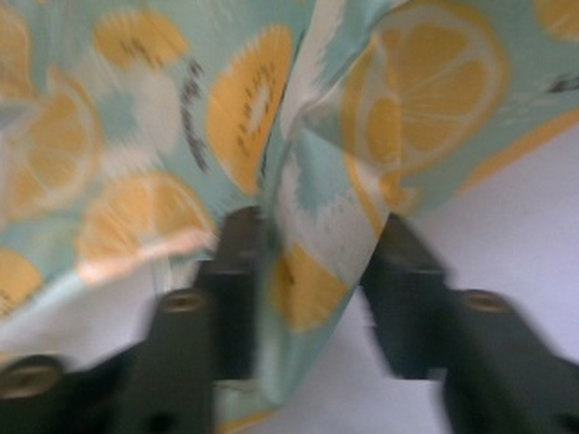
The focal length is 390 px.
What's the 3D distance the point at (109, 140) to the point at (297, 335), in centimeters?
15.6
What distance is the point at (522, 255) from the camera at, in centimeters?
16.1
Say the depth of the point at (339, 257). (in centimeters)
8.6
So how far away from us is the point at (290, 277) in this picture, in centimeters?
9.1
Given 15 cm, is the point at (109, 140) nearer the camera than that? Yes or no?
no
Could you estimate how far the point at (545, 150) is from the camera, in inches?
7.3
